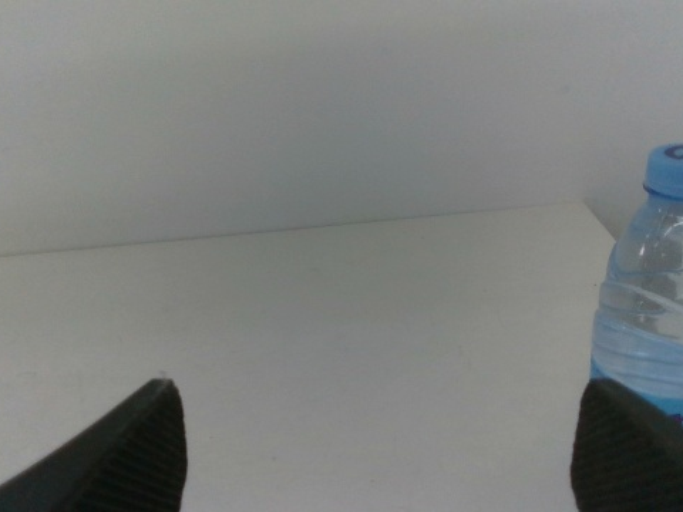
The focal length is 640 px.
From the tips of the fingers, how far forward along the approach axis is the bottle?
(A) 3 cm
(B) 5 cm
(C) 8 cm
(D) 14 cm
(D)

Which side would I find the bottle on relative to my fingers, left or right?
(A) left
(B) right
(B)

